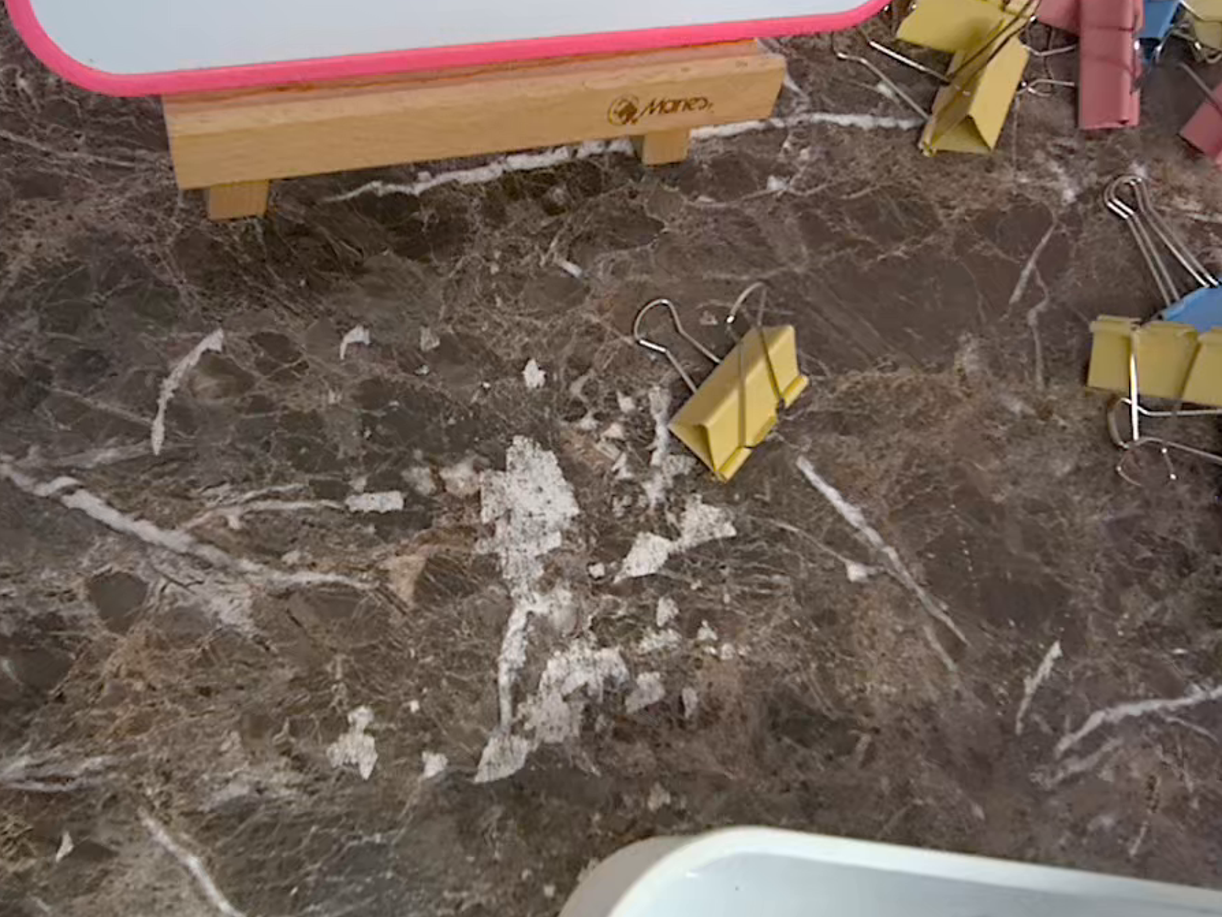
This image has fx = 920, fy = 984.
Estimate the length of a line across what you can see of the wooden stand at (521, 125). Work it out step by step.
Physical span ~ 18.5 cm
Edges: (174, 161), (775, 99)
Apparent span = sqrt((775 - 174)**2 + (161 - 99)**2) = 604 px
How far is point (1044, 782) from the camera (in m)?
0.32
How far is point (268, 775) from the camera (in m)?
0.27
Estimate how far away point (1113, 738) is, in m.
0.33
